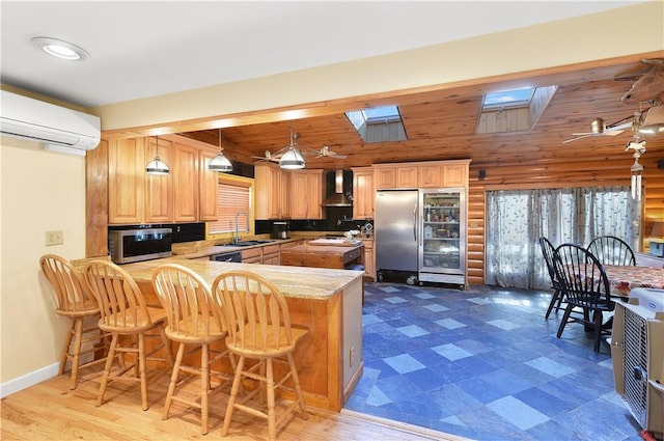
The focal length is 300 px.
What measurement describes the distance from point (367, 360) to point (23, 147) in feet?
10.5

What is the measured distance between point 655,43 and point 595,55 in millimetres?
220

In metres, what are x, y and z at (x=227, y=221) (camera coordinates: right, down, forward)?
(-1.73, 0.02, 5.05)

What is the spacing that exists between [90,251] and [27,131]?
1.07 meters

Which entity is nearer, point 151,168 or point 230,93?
point 230,93

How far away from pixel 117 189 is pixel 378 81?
8.68ft

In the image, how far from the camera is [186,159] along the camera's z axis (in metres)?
3.73

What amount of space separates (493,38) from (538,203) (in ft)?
14.9

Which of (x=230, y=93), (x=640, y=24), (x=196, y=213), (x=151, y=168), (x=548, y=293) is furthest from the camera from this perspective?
(x=548, y=293)

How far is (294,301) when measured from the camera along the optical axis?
2117mm

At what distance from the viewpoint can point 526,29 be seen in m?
1.51

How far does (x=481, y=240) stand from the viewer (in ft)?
18.2

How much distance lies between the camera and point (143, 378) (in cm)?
201

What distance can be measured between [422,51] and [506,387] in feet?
8.01

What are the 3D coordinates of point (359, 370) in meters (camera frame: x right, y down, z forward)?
(0.22, 1.19, 2.41)

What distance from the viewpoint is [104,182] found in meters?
2.80

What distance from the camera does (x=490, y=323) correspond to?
367 centimetres

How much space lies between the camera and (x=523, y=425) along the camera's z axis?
6.22ft

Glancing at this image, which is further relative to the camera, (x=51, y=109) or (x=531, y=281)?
(x=531, y=281)

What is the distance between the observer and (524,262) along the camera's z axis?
5.34 m

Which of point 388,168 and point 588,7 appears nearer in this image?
point 588,7

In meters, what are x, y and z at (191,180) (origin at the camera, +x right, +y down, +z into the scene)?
(-1.75, -0.50, 3.79)

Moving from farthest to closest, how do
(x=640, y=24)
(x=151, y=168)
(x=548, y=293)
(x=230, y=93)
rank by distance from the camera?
(x=548, y=293) → (x=151, y=168) → (x=230, y=93) → (x=640, y=24)
